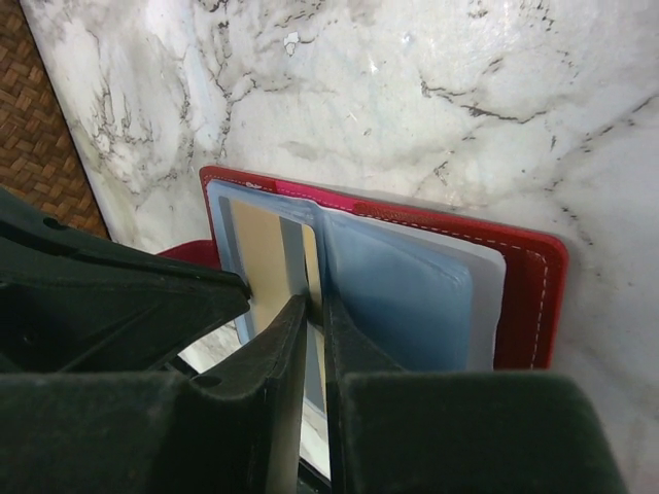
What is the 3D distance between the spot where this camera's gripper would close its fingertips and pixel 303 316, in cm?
3.0

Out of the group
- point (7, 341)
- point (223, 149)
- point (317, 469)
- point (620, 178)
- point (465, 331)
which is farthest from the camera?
point (317, 469)

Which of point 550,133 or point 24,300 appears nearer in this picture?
point 550,133

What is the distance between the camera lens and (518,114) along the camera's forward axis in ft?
0.275

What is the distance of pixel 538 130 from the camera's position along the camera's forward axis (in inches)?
3.24

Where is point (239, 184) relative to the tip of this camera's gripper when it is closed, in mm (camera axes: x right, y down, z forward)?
(-33, -47, 23)

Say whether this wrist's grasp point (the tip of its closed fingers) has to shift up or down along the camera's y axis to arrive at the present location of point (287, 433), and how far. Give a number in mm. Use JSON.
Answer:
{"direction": "down", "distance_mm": 17}

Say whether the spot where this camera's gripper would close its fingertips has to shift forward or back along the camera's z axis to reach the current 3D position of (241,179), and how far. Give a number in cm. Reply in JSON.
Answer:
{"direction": "forward", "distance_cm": 2.1}

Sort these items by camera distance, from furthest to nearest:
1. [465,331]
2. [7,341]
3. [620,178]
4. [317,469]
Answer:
1. [317,469]
2. [7,341]
3. [465,331]
4. [620,178]

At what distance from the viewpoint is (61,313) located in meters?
0.150

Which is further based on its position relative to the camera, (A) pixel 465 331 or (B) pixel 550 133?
(A) pixel 465 331

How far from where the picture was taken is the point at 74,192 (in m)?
0.362

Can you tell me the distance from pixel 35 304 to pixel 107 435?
145 millimetres

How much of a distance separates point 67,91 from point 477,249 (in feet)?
1.149

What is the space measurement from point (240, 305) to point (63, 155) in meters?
0.283

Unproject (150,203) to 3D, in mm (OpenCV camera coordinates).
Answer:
(-121, -31, 268)

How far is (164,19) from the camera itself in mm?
171

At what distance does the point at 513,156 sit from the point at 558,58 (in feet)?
0.067

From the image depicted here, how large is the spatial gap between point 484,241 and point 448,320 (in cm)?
2.2

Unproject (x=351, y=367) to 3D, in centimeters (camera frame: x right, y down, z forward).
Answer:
(0.4, 2.4, 8.1)

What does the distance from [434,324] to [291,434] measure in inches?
1.79

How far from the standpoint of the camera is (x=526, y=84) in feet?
0.264

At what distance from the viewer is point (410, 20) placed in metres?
0.093

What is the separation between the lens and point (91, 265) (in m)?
0.151

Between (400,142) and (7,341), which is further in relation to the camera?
(7,341)

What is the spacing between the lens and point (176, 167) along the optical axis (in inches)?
8.58

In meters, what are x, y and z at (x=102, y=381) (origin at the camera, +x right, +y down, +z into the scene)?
(-0.019, 0.011, 0.034)
